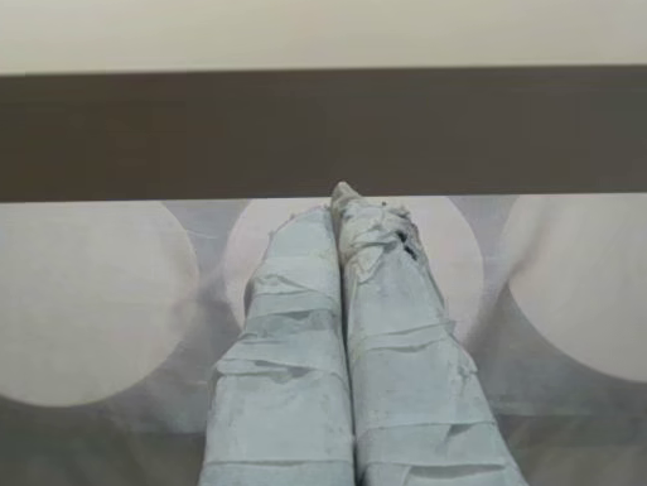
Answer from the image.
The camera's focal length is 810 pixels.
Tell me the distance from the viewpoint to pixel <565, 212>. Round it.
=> The camera is 0.81 meters from pixel <565, 212>.
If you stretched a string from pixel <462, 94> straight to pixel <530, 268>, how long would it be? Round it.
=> It comes to 0.46 meters.
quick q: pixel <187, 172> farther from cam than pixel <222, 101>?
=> yes
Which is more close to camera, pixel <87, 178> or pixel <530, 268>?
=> Pretty sure it's pixel <87, 178>.
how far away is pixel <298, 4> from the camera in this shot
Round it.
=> Approximately 0.35 meters.
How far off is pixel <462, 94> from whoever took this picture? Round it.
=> About 0.35 meters from the camera.
